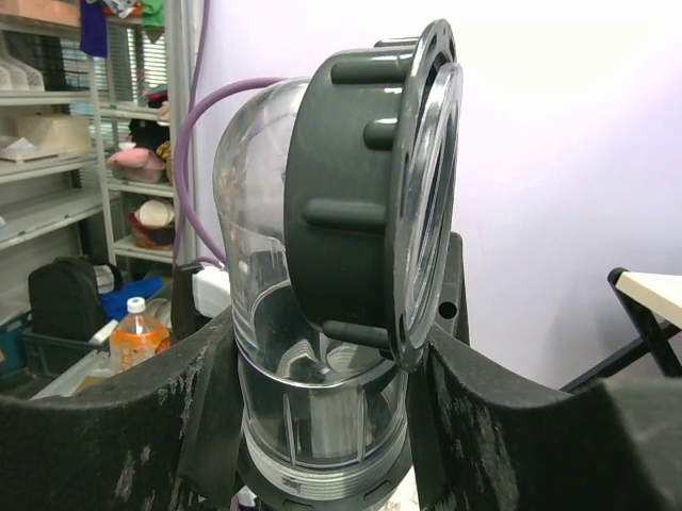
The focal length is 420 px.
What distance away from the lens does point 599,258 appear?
0.617m

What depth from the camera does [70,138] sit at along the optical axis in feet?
7.511

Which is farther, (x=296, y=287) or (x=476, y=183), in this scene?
(x=476, y=183)

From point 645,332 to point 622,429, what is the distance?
672 millimetres

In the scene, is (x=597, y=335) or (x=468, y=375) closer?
(x=468, y=375)

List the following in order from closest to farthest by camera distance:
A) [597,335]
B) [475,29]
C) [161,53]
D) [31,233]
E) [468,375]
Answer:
[468,375], [475,29], [597,335], [31,233], [161,53]

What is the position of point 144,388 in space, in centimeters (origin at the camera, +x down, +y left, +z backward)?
(2.4, 3.7, -7.7)

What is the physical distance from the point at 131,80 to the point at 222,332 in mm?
2730

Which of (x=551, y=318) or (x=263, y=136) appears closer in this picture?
(x=263, y=136)

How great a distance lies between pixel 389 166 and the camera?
74 millimetres

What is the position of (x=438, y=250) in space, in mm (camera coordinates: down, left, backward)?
(-2, -24, -106)

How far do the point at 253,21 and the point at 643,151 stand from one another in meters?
0.573

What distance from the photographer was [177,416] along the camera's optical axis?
0.262 ft

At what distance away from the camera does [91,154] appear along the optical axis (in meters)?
2.412

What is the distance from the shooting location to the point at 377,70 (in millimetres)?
79

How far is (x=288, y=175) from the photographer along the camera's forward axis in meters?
0.080

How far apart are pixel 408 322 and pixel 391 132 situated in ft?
0.123

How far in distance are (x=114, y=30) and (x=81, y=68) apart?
30.8 cm

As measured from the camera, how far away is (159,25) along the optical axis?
2.154m

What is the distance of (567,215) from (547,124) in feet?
0.444

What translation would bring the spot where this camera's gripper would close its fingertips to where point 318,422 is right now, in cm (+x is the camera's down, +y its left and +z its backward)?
(2.2, 0.0, 4.5)

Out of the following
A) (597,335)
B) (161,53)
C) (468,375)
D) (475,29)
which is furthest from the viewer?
(161,53)

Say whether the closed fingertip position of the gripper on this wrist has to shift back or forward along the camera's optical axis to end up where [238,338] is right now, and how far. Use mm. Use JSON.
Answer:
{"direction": "back", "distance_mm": 32}

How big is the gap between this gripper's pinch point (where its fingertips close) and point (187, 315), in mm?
405

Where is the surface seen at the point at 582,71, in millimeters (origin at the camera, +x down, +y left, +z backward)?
(-248, -317, -550)

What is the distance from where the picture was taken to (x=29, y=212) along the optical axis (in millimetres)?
2225

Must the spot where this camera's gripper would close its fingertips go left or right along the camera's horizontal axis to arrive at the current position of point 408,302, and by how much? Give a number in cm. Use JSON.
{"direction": "right", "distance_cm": 1.9}
